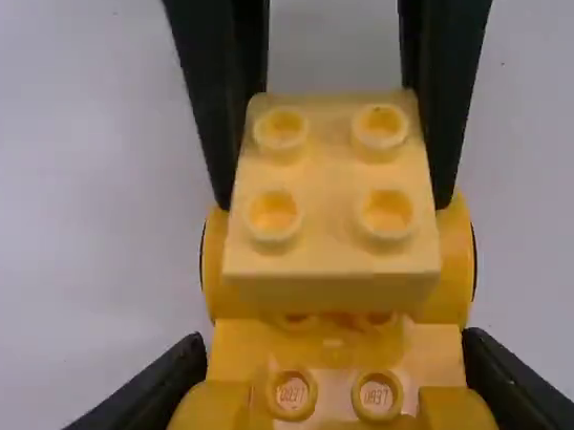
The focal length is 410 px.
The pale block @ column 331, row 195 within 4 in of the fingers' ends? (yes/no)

Yes

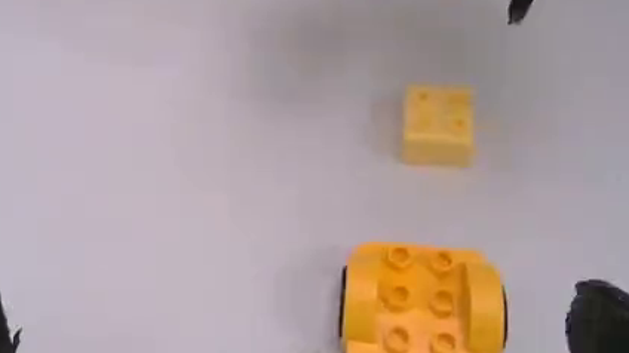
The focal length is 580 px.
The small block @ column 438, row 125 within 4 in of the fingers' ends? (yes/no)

No

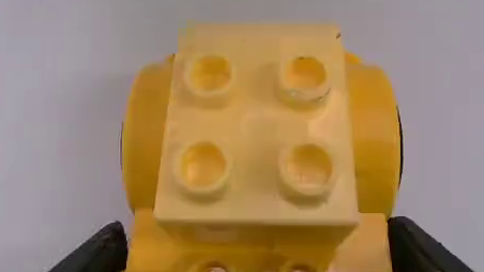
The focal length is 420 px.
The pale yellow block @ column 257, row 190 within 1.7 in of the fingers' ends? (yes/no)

Yes

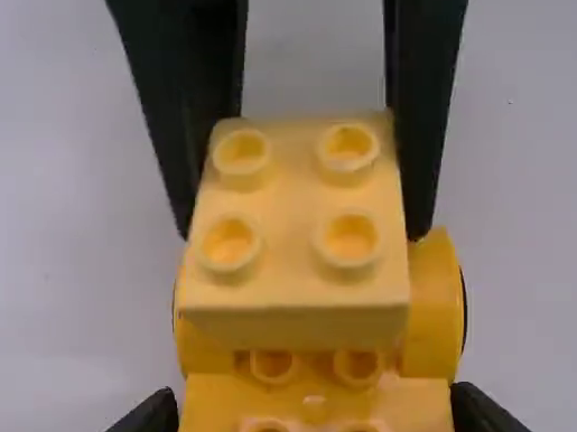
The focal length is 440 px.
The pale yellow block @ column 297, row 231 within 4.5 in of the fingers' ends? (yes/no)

Yes

